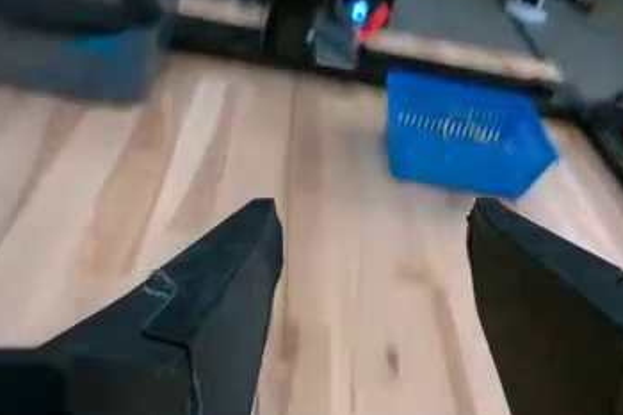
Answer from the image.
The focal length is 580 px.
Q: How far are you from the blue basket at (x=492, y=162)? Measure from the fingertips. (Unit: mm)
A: It measures 425 mm.
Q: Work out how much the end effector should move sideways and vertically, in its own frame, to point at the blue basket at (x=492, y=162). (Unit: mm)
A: It's 134 mm to the right and 152 mm down.
